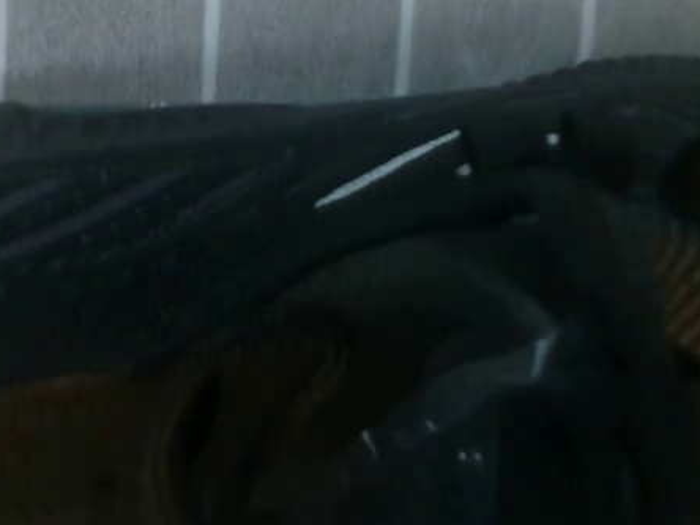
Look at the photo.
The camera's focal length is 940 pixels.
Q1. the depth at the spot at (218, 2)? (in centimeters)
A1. About 18.9 cm from the camera.

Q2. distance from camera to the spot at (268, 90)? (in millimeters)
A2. The camera is 192 mm from the spot at (268, 90).

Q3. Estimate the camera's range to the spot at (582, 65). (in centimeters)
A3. Depth: 20.0 cm.

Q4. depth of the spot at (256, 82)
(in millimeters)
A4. It's about 191 mm away.

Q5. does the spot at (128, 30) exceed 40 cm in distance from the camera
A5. No

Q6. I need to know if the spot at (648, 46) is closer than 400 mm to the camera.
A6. Yes

